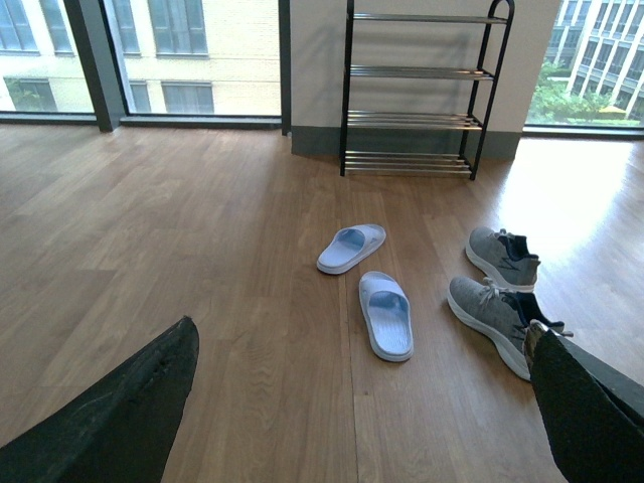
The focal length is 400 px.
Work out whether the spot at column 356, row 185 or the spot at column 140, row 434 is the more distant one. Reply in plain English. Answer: The more distant is the spot at column 356, row 185.
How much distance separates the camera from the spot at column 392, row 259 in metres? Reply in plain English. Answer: It's roughly 1.010 m from the lens.
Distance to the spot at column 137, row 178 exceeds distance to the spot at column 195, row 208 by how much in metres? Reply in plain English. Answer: Depth difference is 0.201 m.
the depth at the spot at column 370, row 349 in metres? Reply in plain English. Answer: About 0.755 m from the camera.
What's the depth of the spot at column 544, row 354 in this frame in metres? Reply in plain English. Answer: About 0.090 m.
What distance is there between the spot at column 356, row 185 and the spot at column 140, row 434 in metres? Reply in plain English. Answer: Best guess: 1.356 m.
